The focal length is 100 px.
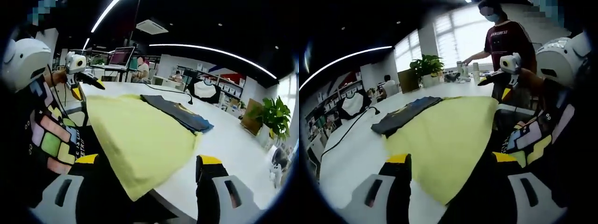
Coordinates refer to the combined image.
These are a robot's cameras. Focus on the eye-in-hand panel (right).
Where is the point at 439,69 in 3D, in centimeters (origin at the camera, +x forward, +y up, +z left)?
(100.4, 45.4, 13.2)

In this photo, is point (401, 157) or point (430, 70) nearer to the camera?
point (401, 157)

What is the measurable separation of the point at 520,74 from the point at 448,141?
14.33 inches

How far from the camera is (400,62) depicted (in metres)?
3.398

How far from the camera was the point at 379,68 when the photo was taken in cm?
392.9

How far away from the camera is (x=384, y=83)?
2.743m

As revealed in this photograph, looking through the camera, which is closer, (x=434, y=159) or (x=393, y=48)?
(x=434, y=159)

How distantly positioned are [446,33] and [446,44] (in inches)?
13.91

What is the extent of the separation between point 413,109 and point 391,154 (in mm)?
241

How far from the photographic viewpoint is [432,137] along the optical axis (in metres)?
0.210

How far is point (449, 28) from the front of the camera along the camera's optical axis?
1.974 metres

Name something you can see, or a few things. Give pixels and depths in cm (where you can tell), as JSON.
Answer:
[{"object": "white table", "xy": [355, 154]}, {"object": "large yellow sheet", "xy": [448, 130], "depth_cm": 22.4}, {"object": "potted plant", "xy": [427, 68], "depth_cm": 93.1}, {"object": "dark navy garment", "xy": [404, 114], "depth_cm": 36.0}, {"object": "black cable", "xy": [345, 133]}, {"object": "maroon shirt", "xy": [509, 40]}]

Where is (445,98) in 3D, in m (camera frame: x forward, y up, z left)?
(0.446, 0.055, 0.027)

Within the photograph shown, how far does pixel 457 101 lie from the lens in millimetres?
392

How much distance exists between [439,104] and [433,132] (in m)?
0.190

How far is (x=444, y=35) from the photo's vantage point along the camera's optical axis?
84.49 inches

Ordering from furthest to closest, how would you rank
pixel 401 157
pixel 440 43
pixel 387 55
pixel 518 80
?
pixel 387 55, pixel 440 43, pixel 518 80, pixel 401 157

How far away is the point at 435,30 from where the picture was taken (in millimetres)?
2148
